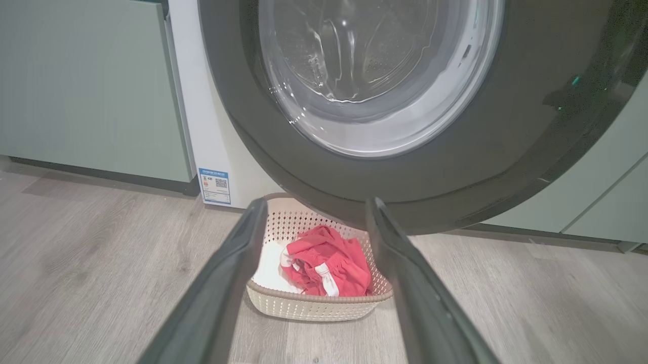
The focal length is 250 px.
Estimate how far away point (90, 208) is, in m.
0.624
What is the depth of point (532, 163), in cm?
21.5
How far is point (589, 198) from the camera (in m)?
0.644
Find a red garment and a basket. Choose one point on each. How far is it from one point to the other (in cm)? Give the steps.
Red garment: at (309, 268), depth ≈ 47.9 cm
Basket: at (293, 219), depth ≈ 59.7 cm
Gap across the image ≈ 9.5 cm
Depth gap = 59.7 − 47.9 = 11.8 cm
Distance = √(gap across the image² + depth gap²) = √(9.5² + 11.8²) = 15.1 cm
